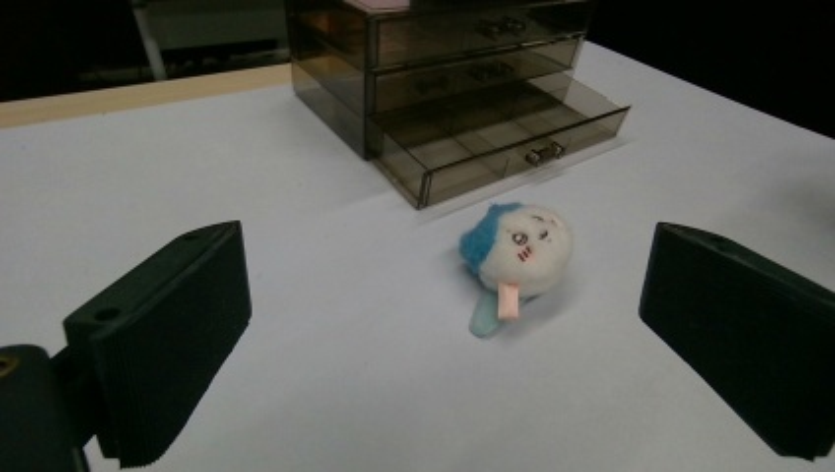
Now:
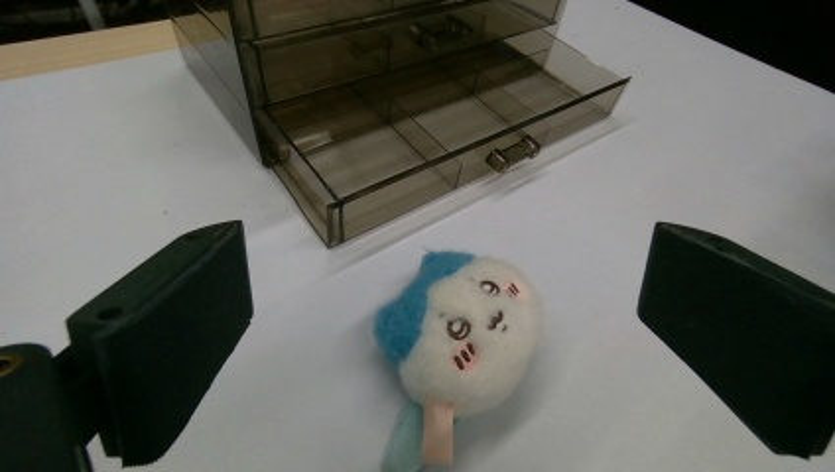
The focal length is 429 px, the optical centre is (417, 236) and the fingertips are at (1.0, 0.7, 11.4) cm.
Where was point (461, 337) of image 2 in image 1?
[522, 243]
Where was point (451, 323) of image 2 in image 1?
[515, 235]
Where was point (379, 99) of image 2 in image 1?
[441, 119]
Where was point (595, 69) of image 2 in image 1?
[604, 102]
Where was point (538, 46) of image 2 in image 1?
[557, 85]
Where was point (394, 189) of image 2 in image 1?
[461, 175]
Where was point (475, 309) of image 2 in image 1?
[530, 228]
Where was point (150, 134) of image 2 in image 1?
[278, 138]
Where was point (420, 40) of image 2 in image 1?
[476, 75]
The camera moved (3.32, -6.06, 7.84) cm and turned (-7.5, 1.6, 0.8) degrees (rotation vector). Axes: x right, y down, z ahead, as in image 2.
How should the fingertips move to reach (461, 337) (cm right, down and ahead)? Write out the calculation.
Same point in image 1: (522, 243)
Lens distortion: small
Without the rotation = (522, 243) rotated by (7.5, -1.6, -0.8) degrees = (510, 185)
Parallax in y = 185 − 337 = -152 px
Pixels from centre = 185 − 236 = -51 px
Depth = (focal length × move down − pixels from centre × move ahead) / parallax = (429 × (-6.06) − (-51) × 7.84) / (-152) = (-2599.74 − (-399.84)) / (-152) = -2199.9 / (-152) = 14.5 cm
Right of the camera = (x − centre x) × depth / focal length = (461 − 417) × 14.5 / 429 = 1.5 cm
Down from the camera = (y − centre y) × depth / focal length = (337 − 236) × 14.5 / 429 = 3.4 cm
From the fingertips = (right, down, depth) − fingertips = (1.5, 3.4, 14.5) − (1.0, 0.7, 11.4) = (0.5, 2.7, 3.1) cm
If I closed now, would that point be between the fingertips? no
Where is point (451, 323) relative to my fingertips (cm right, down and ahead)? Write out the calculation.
Same point in image 1: (515, 235)
Lens distortion: small
Without the rotation = (515, 235) rotated by (7.5, -1.6, -0.8) degrees = (503, 177)
Parallax in y = 177 − 323 = -146 px
Pixels from centre = 177 − 236 = -59 px
Depth = (focal length × move down − pixels from centre × move ahead) / parallax = (429 × (-6.06) − (-59) × 7.84) / (-146) = (-2599.74 − (-462.56)) / (-146) = -2137.18 / (-146) = 14.6 cm
Right of the camera = (x − centre x) × depth / focal length = (451 − 417) × 14.6 / 429 = 1.2 cm
Down from the camera = (y − centre y) × depth / focal length = (323 − 236) × 14.6 / 429 = 3.0 cm
From the fingertips = (right, down, depth) − fingertips = (1.2, 3.0, 14.6) − (1.0, 0.7, 11.4) = (0.2, 2.3, 3.2) cm
If I closed now, would that point be between the fingertips? no
